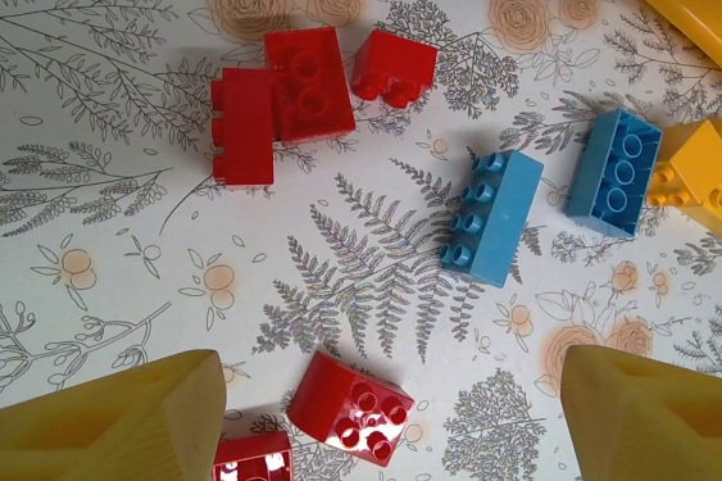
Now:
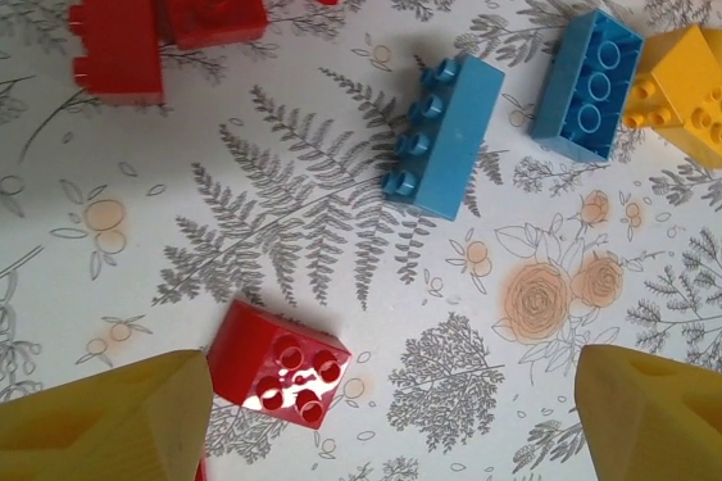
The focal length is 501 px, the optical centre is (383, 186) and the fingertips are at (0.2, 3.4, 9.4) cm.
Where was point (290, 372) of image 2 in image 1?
[365, 415]
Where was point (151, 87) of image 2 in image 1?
[267, 179]
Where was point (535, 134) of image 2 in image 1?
[569, 212]
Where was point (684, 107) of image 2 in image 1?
[701, 189]
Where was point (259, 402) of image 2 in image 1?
[339, 440]
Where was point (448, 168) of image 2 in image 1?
[497, 243]
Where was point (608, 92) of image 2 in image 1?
[632, 177]
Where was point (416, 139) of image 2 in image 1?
[471, 219]
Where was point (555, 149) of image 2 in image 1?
[588, 225]
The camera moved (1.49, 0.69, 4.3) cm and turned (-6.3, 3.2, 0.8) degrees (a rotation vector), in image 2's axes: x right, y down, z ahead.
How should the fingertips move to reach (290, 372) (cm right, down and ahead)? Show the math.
In image 1: (365, 415)
Lens distortion: small
With the camera's turn undone = (365, 415) rotated by (6.3, -3.2, -0.8) degrees = (341, 352)
Disparity in x = 341 - 290 = 51 px
Pixels from centre = 341 - 383 = -42 px
Depth = (focal length * move right - pixels from centre * move ahead) / disparity = (501 * 1.49 - (-42) * 4.3) / 51 = (746.49 - (-180.6)) / 51 = 927.09 / 51 = 18.2 cm
Right of the camera = (x - centre x) * depth / focal length = (290 - 383) * 18.2 / 501 = -3.4 cm
Down from the camera = (y - centre y) * depth / focal length = (372 - 186) * 18.2 / 501 = 6.8 cm
Offset = (right, down, depth) - fingertips = (-3.4, 6.8, 18.2) - (0.2, 3.4, 9.4) = (-3.6, 3.4, 8.8) cm
Is that point where the fingertips would close? no
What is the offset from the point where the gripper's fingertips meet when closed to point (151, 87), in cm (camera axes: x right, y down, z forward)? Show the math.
In image 1: (267, 179)
Lens distortion: small
With the camera's turn undone = (267, 179) rotated by (6.3, -3.2, -0.8) degrees = (236, 125)
Disparity in x = 236 - 151 = 85 px
Pixels from centre = 236 - 383 = -147 px
Depth = (focal length * move right - pixels from centre * move ahead) / disparity = (501 * 1.49 - (-147) * 4.3) / 85 = (746.49 - (-632.1)) / 85 = 1378.59 / 85 = 16.2 cm
Right of the camera = (x - centre x) * depth / focal length = (151 - 383) * 16.2 / 501 = -7.5 cm
Down from the camera = (y - centre y) * depth / focal length = (87 - 186) * 16.2 / 501 = -3.2 cm
Offset = (right, down, depth) - fingertips = (-7.5, -3.2, 16.2) - (0.2, 3.4, 9.4) = (-7.7, -6.6, 6.8) cm
Is that point where the fingertips would close? no
